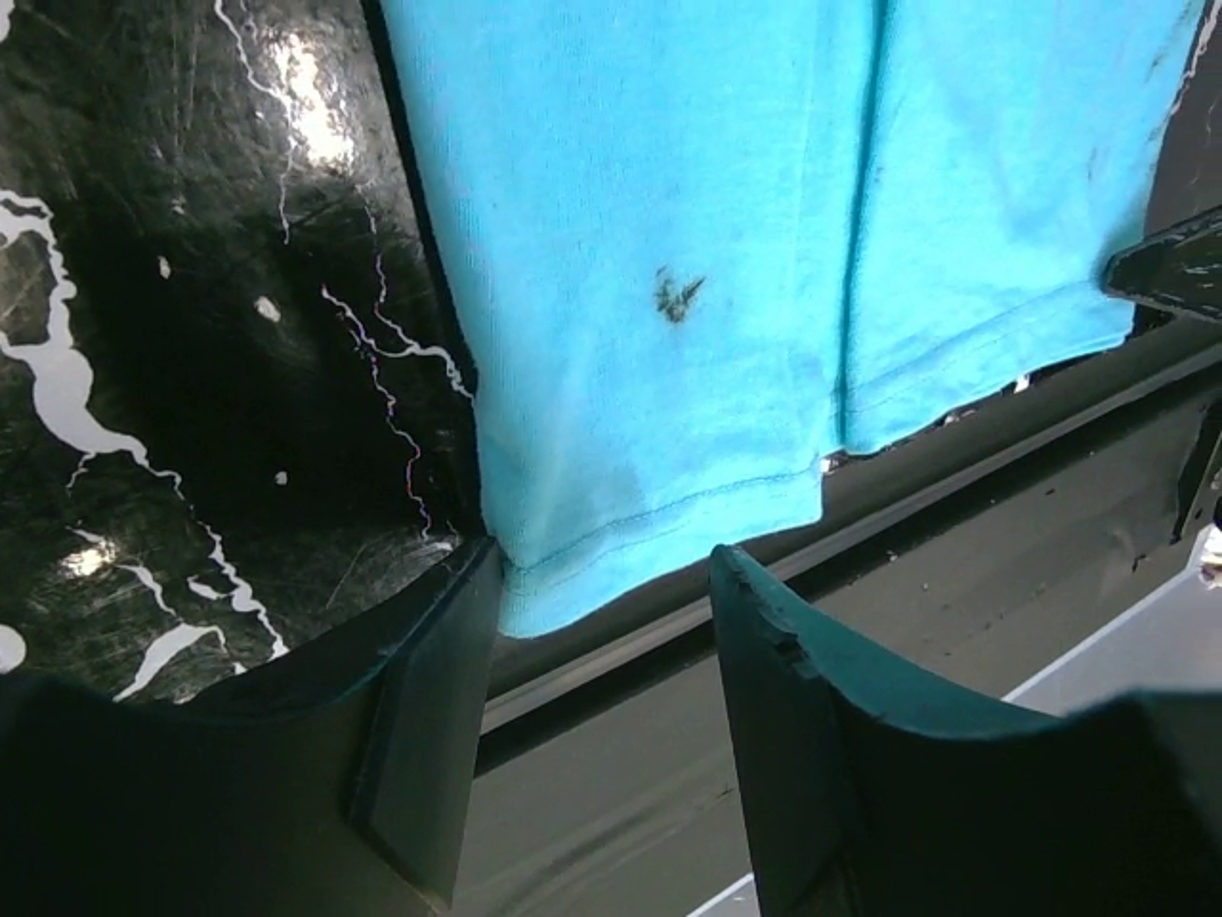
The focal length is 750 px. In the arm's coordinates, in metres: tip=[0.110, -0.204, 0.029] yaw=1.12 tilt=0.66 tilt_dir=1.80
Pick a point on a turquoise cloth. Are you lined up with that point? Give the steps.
Turquoise cloth: at (749, 237)
Where the gripper would land, going straight down: (577, 536)
Error right in the picture ≈ 0.044 m
Error up in the picture ≈ 0.057 m
Picture right, in the arm's axes = (cos(yaw), sin(yaw)) = (cos(1.12), sin(1.12)) = (0.436, 0.900)
Picture up, in the arm's axes = (-sin(yaw), cos(yaw)) = (-0.900, 0.436)
Move = error right · picture right + error up · picture up = 0.044 · (0.436, 0.900) + 0.057 · (-0.900, 0.436) = (-0.032, 0.064) m
Goal = tip + move = (0.110, -0.204) + (-0.032, 0.064) = (0.078, -0.140) m
Length of the move = √((-0.032)² + 0.064²) = 0.072 m
Lined up (within 0.02 m)? 0.072 ≥ 0.02, so no
